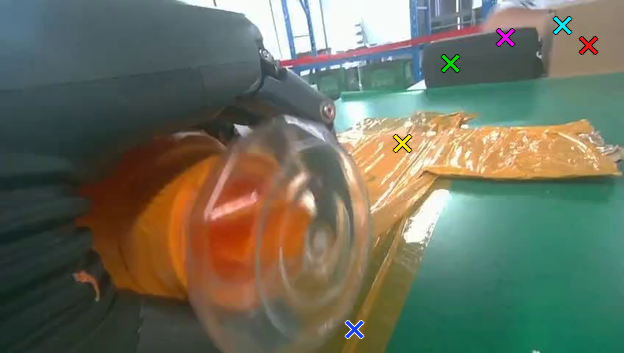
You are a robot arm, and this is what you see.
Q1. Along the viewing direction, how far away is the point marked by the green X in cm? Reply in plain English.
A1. The distance from the camera to the point marked by the green X is 68.2 centimetres.

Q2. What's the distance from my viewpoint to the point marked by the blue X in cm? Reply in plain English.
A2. The depth at the point marked by the blue X is 14.5 centimetres.

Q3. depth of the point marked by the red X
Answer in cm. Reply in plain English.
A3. The point marked by the red X is at a depth of 55.4 centimetres.

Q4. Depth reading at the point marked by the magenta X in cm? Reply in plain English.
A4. Looking through the camera, the point marked by the magenta X is about 62.6 centimetres away.

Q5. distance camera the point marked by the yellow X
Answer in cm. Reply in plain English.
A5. The distance from the camera to the point marked by the yellow X is 36.2 centimetres.

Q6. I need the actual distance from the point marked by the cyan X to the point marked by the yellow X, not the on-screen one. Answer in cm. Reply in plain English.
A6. The point marked by the cyan X and the point marked by the yellow X are 46.4 centimetres apart.

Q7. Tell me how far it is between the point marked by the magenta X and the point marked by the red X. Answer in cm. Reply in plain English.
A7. The point marked by the red X lies at a distance from the point marked by the magenta X of about 13.4 centimetres.

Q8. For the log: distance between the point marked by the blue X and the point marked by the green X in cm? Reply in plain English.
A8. The 3D distance between the point marked by the blue X and the point marked by the green X comes to 68.4 centimetres.

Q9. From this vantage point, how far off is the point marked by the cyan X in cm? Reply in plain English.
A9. The range from the camera to the point marked by the cyan X is 56.1 centimetres.

